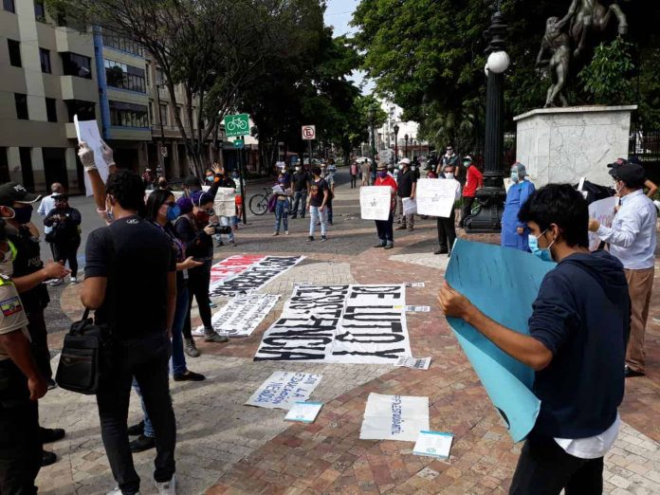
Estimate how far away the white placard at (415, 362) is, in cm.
530.1
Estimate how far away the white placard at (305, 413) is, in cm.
433.2
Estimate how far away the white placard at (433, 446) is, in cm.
373.6
